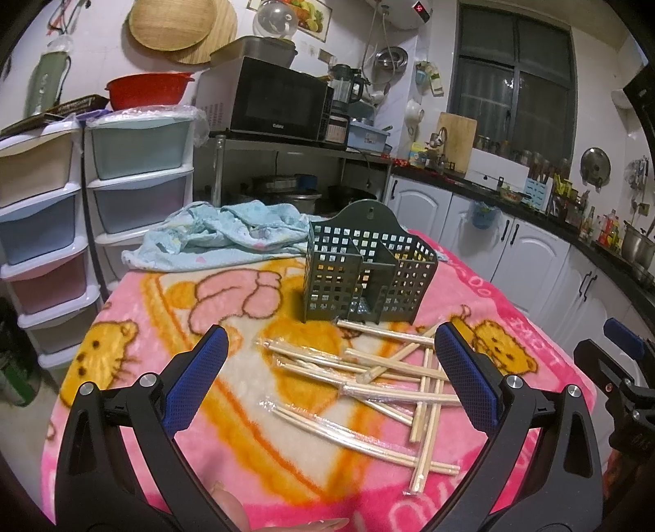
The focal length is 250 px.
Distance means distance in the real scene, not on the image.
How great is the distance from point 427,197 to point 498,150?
86.9 centimetres

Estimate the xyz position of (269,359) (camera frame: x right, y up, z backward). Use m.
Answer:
(-0.066, -0.115, -0.270)

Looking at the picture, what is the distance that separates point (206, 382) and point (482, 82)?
8.400 feet

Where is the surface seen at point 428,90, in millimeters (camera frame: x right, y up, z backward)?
(860, 1442, -1661)

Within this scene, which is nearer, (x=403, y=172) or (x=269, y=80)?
(x=269, y=80)

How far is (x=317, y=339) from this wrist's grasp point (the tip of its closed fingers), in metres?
0.197

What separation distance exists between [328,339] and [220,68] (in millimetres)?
913

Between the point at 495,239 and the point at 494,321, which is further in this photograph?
the point at 495,239

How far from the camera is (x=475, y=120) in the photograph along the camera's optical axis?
151.6 cm

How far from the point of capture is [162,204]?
628mm

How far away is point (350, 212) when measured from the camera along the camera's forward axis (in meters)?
0.360

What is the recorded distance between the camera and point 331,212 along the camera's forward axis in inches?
55.29

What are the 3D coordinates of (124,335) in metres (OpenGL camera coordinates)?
(-0.260, -0.097, -0.235)

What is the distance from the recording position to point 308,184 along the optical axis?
124.8cm

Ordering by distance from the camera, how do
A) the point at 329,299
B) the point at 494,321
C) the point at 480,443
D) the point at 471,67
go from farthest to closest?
the point at 471,67
the point at 494,321
the point at 329,299
the point at 480,443

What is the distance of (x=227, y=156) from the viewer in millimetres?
1048

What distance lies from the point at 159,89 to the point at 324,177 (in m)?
1.273

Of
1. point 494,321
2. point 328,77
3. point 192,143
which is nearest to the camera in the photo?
point 494,321

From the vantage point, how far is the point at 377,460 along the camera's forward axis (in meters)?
0.173

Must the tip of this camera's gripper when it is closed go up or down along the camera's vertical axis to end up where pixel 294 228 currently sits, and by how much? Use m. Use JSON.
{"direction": "up", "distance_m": 0.100}

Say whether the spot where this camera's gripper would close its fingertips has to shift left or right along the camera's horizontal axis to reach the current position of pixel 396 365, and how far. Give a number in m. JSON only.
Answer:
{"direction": "right", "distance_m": 0.082}

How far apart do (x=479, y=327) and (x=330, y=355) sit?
11.40 inches

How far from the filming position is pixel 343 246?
0.377 m

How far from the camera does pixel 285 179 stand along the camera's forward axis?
106.9 cm

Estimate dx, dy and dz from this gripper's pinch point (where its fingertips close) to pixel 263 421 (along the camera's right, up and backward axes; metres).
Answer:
(-0.060, -0.117, -0.067)

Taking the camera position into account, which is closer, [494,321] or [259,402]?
[259,402]

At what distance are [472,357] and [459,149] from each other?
2.078m
